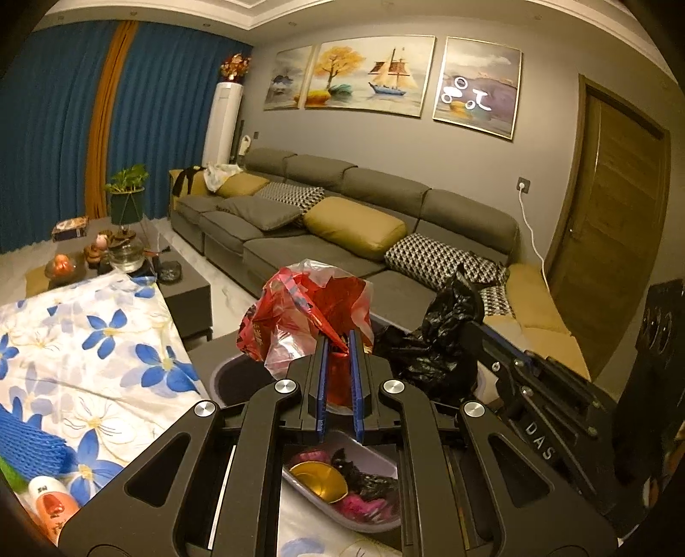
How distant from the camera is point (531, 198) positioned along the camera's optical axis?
1319 mm

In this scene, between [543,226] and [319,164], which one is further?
[319,164]

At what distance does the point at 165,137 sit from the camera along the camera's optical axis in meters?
2.250

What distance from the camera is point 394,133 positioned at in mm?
1785

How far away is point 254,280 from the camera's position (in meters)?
1.473

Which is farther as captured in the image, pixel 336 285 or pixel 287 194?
pixel 287 194

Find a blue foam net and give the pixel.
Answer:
(25, 441)

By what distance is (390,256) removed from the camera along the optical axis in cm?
144.7

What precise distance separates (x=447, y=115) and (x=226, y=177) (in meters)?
2.003

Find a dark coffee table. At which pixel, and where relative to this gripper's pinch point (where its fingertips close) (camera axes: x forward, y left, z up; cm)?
(180,287), offset (69.6, 58.2, -1.9)

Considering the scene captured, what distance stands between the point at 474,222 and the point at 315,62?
2183 millimetres

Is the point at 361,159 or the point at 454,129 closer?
the point at 454,129

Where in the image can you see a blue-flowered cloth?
[86, 355]

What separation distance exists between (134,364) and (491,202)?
6.197 ft

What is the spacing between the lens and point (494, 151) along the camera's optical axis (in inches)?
54.86

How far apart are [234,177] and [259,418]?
100.74 inches

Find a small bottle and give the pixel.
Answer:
(51, 505)

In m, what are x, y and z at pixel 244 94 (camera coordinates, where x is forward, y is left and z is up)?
(2.678, 1.251, 2.340)

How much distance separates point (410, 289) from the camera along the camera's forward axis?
1258 millimetres

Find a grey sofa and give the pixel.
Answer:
(308, 255)

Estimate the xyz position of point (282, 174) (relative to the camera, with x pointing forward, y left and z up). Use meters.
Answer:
(2.250, 0.522, 0.906)

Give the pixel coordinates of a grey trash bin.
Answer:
[233,372]

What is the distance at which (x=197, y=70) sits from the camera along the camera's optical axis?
208.0cm
